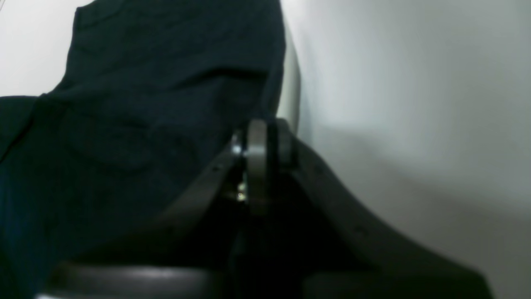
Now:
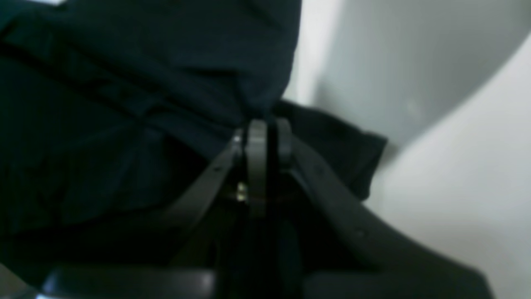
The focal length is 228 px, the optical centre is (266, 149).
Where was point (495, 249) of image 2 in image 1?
out of view
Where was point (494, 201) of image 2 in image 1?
out of view
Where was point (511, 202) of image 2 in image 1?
out of view
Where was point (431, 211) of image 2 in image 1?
out of view
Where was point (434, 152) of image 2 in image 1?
out of view
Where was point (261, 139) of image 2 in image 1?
moved
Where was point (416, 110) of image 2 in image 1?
out of view
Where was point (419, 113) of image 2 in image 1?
out of view
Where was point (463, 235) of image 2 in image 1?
out of view
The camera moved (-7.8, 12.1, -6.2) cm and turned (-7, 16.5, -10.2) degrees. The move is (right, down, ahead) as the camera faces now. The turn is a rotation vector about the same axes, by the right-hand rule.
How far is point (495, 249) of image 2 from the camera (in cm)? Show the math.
Same point in image 1: out of view, so can't triangulate
Estimated depth ≈ 16.4 cm
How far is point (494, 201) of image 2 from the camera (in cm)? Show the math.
Same point in image 1: out of view, so can't triangulate
Estimated depth ≈ 16.5 cm
